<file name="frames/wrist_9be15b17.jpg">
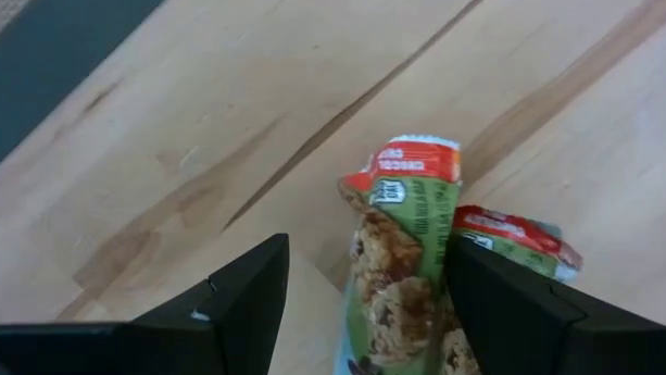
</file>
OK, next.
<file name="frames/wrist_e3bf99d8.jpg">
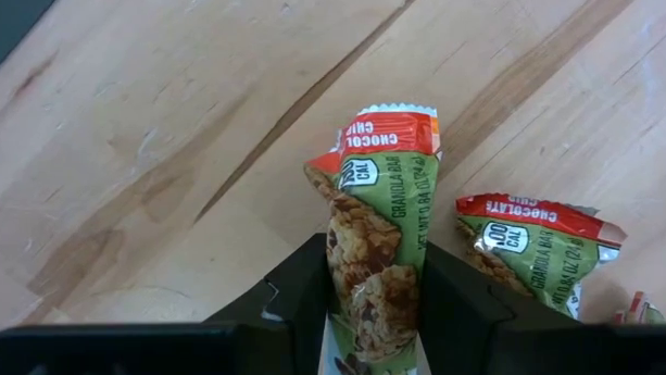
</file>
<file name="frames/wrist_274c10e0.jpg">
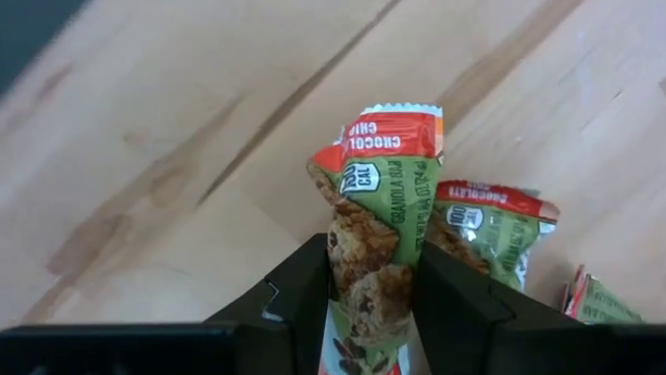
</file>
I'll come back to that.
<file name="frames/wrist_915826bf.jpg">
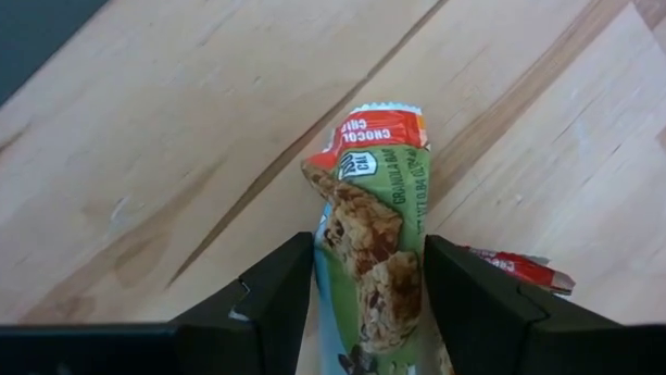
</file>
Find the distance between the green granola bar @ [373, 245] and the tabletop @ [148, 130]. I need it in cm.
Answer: roughly 6.8 centimeters
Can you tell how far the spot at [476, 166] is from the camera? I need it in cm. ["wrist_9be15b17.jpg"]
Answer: roughly 11.4 centimeters
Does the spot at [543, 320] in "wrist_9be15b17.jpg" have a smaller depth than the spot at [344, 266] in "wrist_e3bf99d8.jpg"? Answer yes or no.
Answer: yes
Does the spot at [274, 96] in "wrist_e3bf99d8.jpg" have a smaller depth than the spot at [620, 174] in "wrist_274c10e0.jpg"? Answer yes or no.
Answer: yes
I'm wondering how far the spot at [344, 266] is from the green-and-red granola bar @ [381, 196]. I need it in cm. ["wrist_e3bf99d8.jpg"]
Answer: roughly 2.0 centimeters
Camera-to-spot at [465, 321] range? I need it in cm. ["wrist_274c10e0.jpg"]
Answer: roughly 6.6 centimeters
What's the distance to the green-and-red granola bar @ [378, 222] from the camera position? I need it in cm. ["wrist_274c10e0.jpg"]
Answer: roughly 8.5 centimeters
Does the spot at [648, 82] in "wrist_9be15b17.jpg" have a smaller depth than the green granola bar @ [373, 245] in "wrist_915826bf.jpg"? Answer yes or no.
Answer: no
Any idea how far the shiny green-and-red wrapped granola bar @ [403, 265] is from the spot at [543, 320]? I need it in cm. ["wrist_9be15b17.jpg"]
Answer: roughly 3.7 centimeters
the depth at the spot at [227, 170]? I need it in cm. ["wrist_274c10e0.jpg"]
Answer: roughly 11.6 centimeters
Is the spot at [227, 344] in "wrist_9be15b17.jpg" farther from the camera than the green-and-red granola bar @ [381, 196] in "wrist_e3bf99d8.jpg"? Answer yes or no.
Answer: no
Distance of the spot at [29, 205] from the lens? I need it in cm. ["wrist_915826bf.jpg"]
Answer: roughly 9.4 centimeters
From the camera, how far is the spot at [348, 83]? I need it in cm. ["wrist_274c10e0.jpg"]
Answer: roughly 11.4 centimeters
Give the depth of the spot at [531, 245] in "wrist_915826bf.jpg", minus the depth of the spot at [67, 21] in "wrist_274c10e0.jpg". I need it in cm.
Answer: 2.0 centimeters
